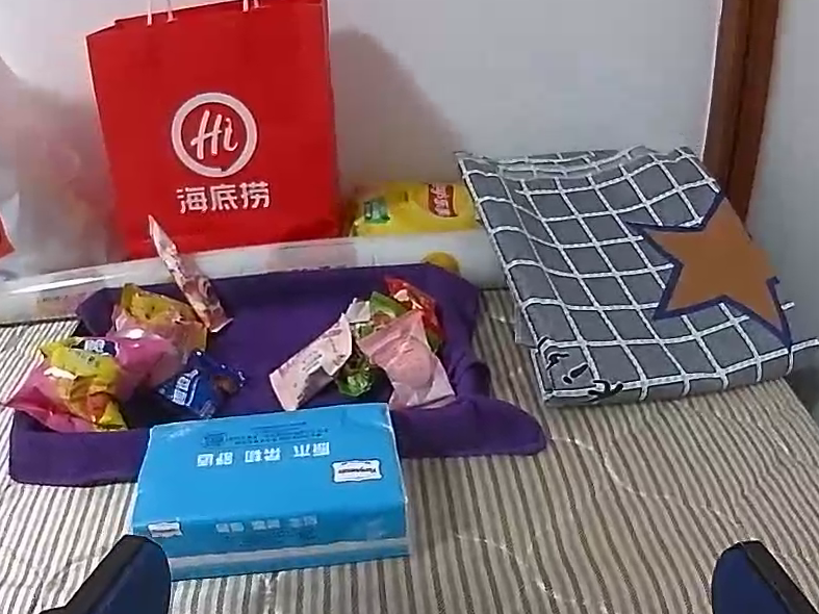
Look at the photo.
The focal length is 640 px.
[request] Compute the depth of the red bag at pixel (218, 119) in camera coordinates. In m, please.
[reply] 0.540 meters
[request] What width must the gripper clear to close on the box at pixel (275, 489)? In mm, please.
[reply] 94 millimeters
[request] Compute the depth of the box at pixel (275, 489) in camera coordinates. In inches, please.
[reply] 13.3 inches
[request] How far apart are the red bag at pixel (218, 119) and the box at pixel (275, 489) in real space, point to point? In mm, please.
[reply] 376 millimeters
